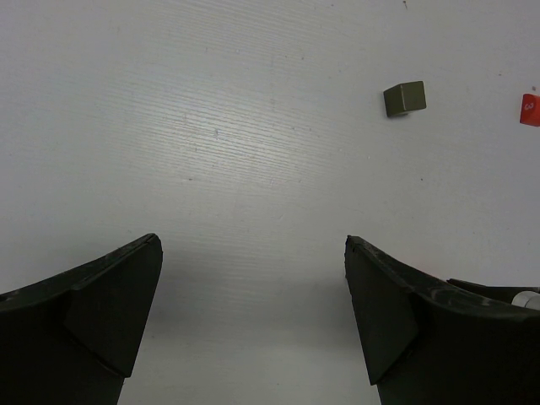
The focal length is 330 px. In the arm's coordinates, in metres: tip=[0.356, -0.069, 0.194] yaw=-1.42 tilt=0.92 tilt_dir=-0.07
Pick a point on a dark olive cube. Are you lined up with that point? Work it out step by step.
Dark olive cube: at (404, 99)
Where the gripper would land if lowered straight down: (209, 223)
Gap right in the image: about 0.195 m
Gap up in the image: about 0.126 m
Image right, in the arm's axes = (cos(yaw), sin(yaw)) = (cos(-1.42), sin(-1.42)) = (0.150, -0.989)
Image up, in the arm's axes = (-sin(yaw), cos(yaw)) = (0.989, 0.150)
Move = gap right * image right + gap up * image up = 0.195 * (0.150, -0.989) + 0.126 * (0.989, 0.150) = (0.154, -0.174) m
Goal = tip + move = (0.356, -0.069) + (0.154, -0.174) = (0.510, -0.243) m
Length of the move = sqrt(0.154^2 + (-0.174)^2) = 0.232 m
Lined up (within 0.02 m)? 0.232 >= 0.02, so no
